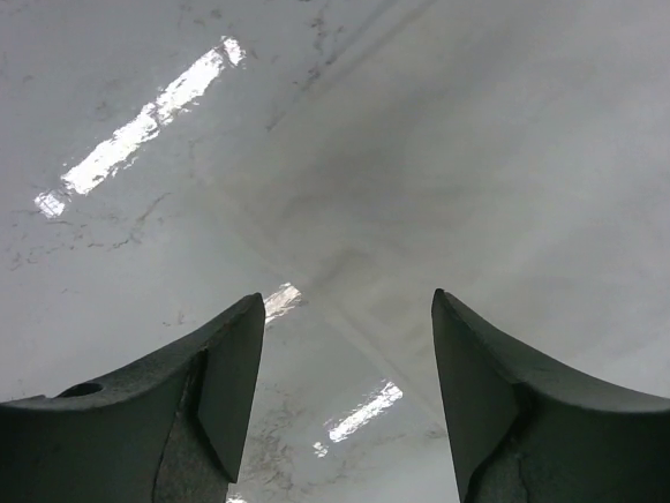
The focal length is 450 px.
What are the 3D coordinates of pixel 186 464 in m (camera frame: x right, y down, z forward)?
(-0.027, 0.038, 0.082)

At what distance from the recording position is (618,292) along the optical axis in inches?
8.19

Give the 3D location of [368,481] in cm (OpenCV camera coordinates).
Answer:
(1.7, 11.5, 22.4)

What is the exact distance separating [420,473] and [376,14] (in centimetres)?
21.0

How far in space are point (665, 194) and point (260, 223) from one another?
0.584 ft

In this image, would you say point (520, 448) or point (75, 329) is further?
point (75, 329)

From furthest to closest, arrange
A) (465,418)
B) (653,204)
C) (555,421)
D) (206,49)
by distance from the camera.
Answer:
(653,204) → (206,49) → (465,418) → (555,421)

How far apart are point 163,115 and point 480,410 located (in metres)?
0.137

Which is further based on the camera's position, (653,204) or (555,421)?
(653,204)

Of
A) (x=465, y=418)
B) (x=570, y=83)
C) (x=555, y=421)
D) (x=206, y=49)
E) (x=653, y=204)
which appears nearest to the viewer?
(x=555, y=421)

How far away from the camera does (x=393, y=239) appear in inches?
7.26

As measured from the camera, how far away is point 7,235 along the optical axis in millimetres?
164

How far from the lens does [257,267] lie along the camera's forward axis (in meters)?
0.180

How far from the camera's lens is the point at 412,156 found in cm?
17.4

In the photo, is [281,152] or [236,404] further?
[281,152]

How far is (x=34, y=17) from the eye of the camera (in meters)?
0.144

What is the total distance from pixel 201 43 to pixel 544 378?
0.144 m

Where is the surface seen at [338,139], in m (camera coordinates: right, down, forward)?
(0.001, -0.042, 0.169)

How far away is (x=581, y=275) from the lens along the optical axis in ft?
0.664

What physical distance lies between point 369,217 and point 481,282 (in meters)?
0.059

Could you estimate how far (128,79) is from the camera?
6.02 inches

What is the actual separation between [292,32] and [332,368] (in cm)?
13.5

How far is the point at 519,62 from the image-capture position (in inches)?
6.61
